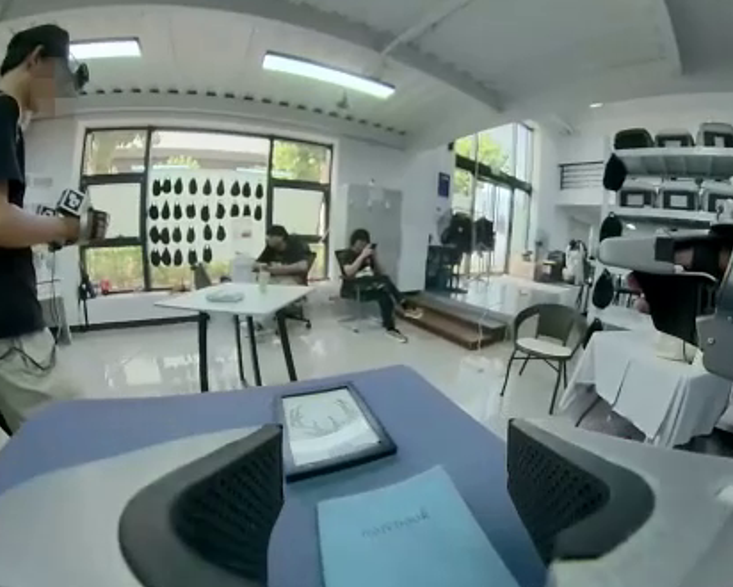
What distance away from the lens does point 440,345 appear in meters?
2.83

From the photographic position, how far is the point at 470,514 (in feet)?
0.75

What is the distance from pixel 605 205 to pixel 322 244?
379.6 centimetres

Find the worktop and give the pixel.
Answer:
(104, 445)

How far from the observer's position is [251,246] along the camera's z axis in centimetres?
340.1

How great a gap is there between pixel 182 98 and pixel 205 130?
562mm

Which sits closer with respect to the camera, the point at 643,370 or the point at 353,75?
the point at 643,370

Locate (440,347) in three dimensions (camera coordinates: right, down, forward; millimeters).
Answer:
(778, 585, 2775)

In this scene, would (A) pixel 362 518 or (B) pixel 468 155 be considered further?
(B) pixel 468 155

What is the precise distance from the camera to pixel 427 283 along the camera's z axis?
4.81 meters

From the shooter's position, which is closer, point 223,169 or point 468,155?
point 223,169

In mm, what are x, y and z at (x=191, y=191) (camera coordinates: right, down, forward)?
(-2453, -1393, 3367)

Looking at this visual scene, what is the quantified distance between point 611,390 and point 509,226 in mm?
5598

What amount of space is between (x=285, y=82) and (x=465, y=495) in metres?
3.83

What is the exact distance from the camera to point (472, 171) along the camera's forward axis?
5150 mm

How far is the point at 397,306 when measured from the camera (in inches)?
120.11

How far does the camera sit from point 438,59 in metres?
2.09

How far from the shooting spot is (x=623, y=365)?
100.9 cm
